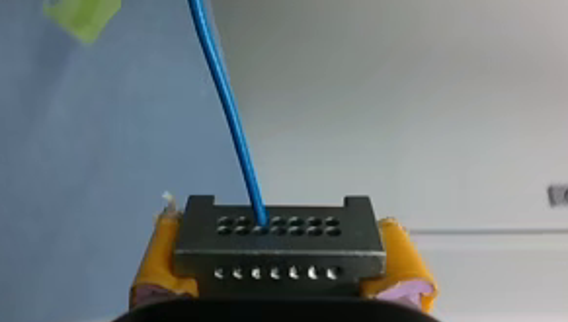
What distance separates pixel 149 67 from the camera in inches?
24.82

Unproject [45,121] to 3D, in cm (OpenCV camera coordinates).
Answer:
(-27.0, -4.4, 66.3)

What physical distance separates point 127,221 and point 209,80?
0.721ft

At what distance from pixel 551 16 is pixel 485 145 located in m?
0.176

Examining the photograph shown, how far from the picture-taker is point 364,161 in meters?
0.756

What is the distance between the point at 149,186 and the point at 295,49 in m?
0.242

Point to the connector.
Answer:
[280, 237]

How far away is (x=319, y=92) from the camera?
707 mm

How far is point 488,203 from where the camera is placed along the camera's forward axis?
2.422 ft

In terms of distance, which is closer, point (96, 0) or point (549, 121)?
point (96, 0)

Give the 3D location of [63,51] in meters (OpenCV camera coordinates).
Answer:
(-0.234, -0.116, 0.618)

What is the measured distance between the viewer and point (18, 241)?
74.3cm

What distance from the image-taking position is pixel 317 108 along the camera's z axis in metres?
0.716

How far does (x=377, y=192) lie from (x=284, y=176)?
123mm

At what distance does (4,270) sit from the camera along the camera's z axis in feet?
2.512

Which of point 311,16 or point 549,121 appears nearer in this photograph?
point 311,16

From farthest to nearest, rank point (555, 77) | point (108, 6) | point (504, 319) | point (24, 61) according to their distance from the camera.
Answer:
point (504, 319), point (555, 77), point (24, 61), point (108, 6)

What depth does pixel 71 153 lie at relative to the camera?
685 mm
